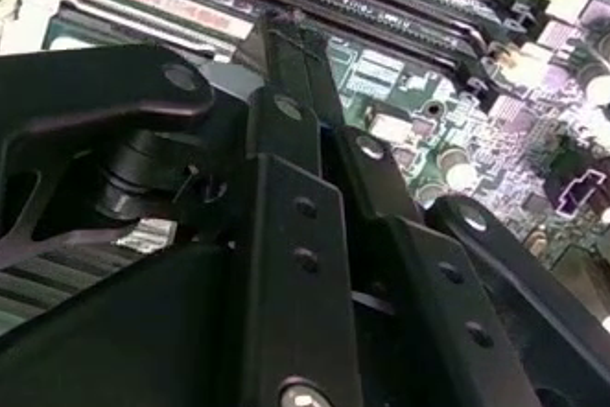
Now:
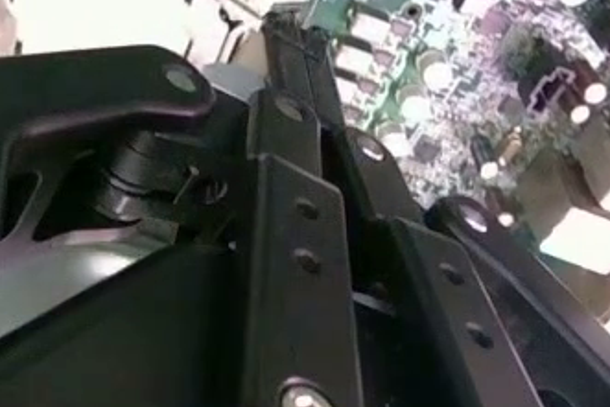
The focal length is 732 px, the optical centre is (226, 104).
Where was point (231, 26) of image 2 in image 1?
hidden
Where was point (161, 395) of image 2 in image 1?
on the gripper
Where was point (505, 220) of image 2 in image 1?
hidden
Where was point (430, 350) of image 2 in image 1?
on the gripper
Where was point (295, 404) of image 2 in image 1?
on the gripper
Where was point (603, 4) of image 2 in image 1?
out of view
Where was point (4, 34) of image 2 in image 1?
hidden
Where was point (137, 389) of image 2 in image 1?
on the gripper
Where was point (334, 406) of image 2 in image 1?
on the gripper
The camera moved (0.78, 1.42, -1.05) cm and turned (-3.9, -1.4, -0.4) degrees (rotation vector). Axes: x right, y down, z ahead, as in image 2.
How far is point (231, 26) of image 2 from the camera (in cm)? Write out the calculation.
Match in image 1: hidden, so can't triangulate
Estimated depth ≈ 20.2 cm
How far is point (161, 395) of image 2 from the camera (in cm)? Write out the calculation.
Match in image 1: it moves with the camera, so can't triangulate
Estimated depth ≈ 6.8 cm
